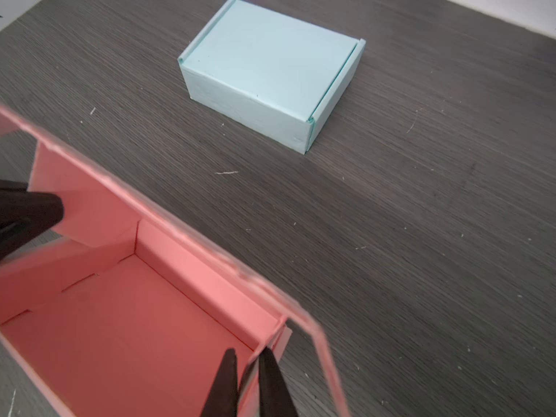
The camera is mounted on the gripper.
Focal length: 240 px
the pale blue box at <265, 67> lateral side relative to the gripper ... right
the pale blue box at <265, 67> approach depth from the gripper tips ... 20.5 cm
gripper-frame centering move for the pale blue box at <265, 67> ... right 1.9 cm, then up 10.5 cm
